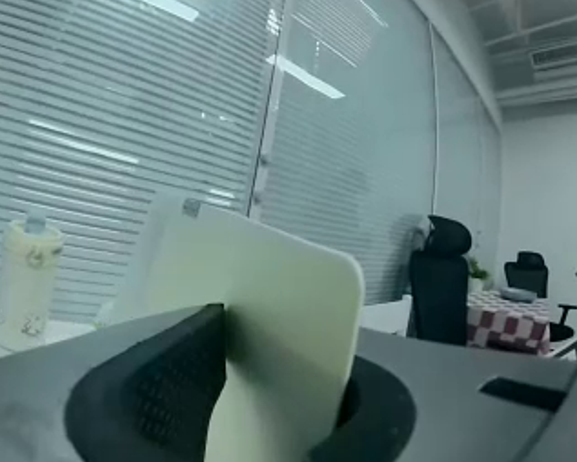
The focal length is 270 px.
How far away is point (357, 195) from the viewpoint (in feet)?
3.124

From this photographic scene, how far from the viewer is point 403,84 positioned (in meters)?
1.130

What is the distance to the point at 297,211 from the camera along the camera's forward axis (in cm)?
77.2

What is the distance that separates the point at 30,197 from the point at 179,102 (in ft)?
1.182

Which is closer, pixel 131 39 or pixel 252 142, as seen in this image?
pixel 131 39

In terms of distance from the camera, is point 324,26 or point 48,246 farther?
point 324,26

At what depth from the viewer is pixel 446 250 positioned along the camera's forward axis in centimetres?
125.2

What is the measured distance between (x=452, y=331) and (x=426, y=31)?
161.5cm

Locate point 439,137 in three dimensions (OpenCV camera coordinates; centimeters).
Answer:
(85.6, -48.0, 143.0)

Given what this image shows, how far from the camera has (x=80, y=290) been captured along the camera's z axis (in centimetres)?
43.8

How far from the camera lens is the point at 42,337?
30.0 centimetres

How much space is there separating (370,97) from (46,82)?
1015 millimetres

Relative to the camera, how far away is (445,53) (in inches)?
60.36

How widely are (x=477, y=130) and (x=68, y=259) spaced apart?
271.9 centimetres

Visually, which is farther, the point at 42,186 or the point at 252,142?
the point at 252,142

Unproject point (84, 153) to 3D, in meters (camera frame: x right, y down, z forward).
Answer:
(-0.375, -0.132, 0.404)

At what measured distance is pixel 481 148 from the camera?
2.138m

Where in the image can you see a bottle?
(28,279)
